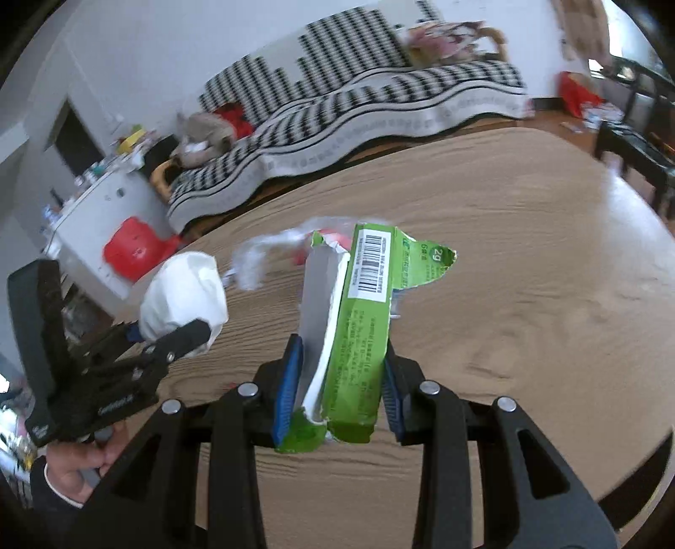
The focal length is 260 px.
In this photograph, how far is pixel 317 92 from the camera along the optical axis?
1088mm

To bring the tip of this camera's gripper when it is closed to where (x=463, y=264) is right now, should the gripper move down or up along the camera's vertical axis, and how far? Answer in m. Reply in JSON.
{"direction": "up", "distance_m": 0.048}

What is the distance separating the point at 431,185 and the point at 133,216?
155.3cm

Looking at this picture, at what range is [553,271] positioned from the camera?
0.601 ft

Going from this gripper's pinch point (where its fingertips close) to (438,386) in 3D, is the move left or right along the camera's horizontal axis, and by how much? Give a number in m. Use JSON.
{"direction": "right", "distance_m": 0.031}

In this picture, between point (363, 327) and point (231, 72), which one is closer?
point (363, 327)

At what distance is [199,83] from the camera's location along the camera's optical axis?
109.2 cm

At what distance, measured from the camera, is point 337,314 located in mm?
112

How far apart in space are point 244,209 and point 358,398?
1067mm

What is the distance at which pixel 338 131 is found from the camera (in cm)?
80.0

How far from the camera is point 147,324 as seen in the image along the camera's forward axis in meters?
0.158

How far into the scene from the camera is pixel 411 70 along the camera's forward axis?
0.948 metres

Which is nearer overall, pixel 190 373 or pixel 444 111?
pixel 190 373

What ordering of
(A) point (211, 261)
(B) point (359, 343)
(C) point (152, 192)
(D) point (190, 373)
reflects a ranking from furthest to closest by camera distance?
(C) point (152, 192)
(D) point (190, 373)
(A) point (211, 261)
(B) point (359, 343)

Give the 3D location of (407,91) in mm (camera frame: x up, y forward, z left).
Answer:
(636, 698, -234)

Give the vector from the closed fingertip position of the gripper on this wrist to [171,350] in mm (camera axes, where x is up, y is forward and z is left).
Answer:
(-11, 8, 110)

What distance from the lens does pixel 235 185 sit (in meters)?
0.941

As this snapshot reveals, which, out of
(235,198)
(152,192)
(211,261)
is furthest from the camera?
(152,192)

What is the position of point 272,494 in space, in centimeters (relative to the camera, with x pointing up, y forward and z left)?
(-18.9, 16.0, 5.8)

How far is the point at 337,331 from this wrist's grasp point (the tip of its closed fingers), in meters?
0.025

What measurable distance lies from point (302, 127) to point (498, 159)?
72.8 centimetres

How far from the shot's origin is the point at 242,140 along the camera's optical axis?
98.8cm

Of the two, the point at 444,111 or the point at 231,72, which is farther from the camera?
the point at 231,72

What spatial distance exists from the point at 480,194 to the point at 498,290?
0.148m

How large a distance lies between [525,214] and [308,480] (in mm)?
345

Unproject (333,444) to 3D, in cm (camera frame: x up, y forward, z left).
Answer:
(-13.5, 17.8, 0.5)

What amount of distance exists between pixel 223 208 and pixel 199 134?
1.796ft
